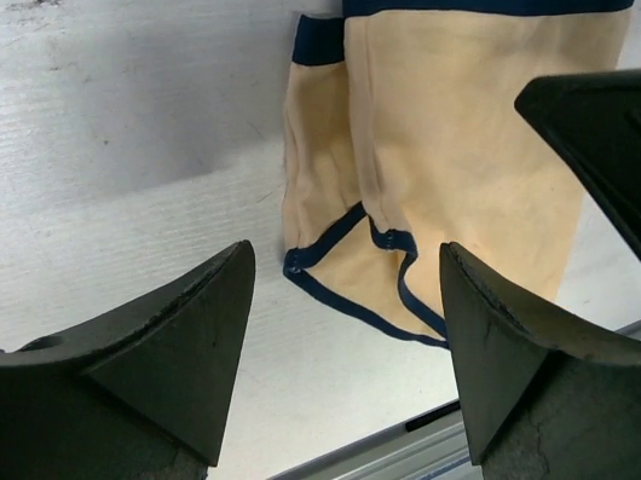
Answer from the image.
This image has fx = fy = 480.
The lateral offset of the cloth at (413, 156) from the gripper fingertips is 25 mm to the right.
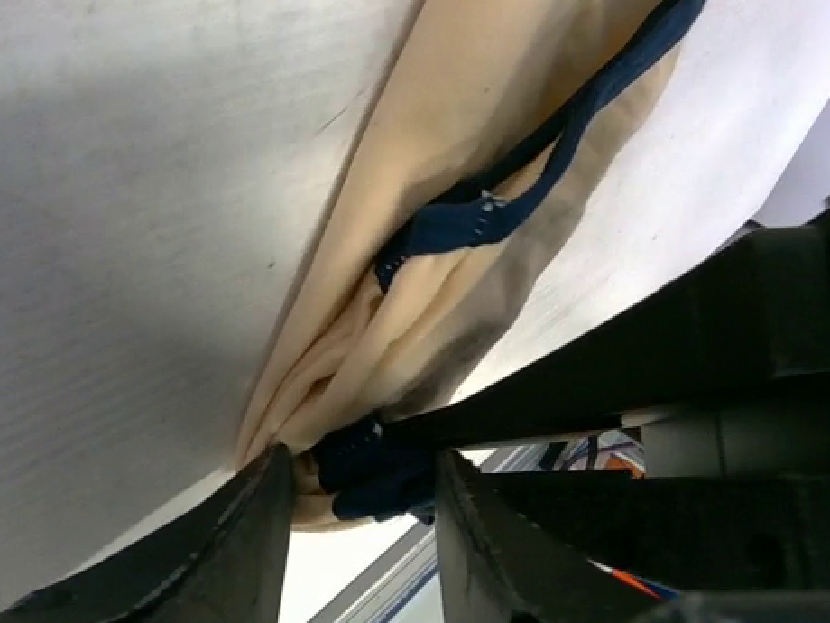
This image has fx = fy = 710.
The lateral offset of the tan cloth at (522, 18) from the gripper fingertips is 27 mm to the right.
